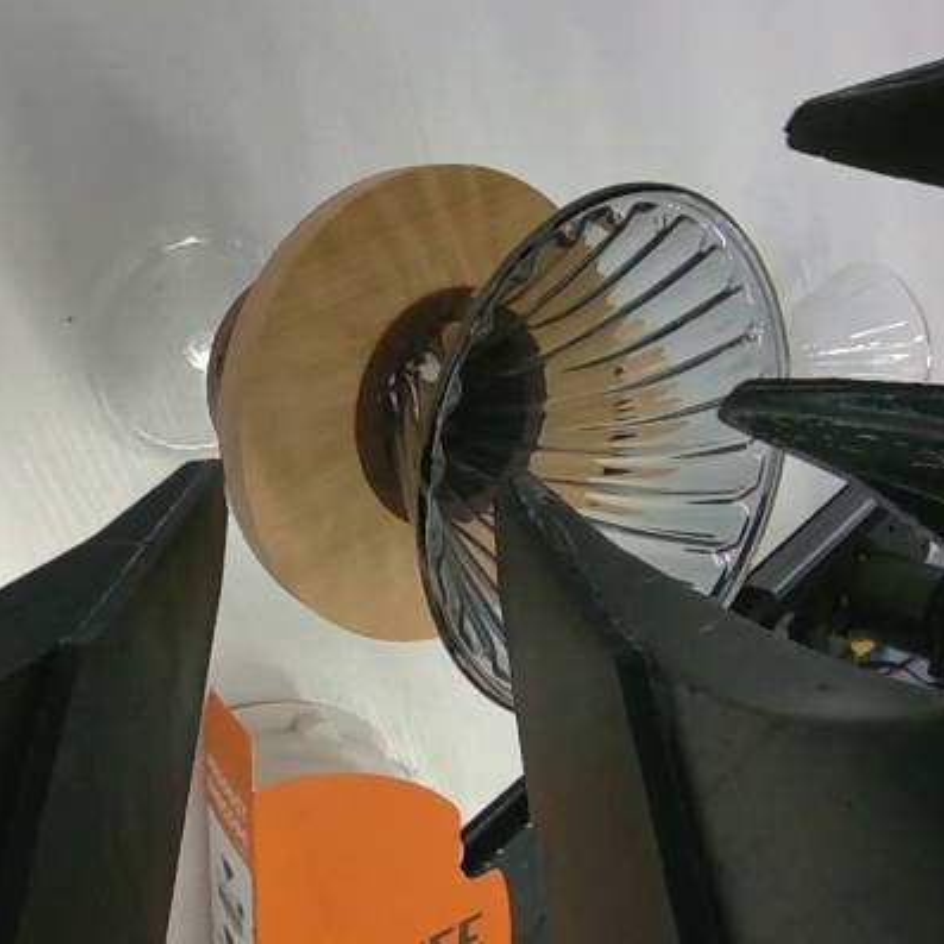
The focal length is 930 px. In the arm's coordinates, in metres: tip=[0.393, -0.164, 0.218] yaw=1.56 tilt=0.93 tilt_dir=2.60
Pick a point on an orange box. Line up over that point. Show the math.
Orange box: at (324, 859)
Where the gripper would land: (32, 383)
Error right in the image ≈ 0.088 m
Error up in the image ≈ -0.181 m
Image right, in the arm's axes = (cos(yaw), sin(yaw)) = (cos(1.56), sin(1.56)) = (0.011, 1.000)
Image up, in the arm's axes = (-sin(yaw), cos(yaw)) = (-1.000, 0.011)
Move = error right × image right + error up × image up = 0.088 × (0.011, 1.000) + (-0.181) × (-1.000, 0.011) = (0.182, 0.086) m
Goal = tip + move = (0.393, -0.164) + (0.182, 0.086) = (0.575, -0.078) m
Distance to move = √(0.182² + 0.086²) = 0.201 m
Lined up before the move (within 0.02 m)? 0.201 ≥ 0.02, so no
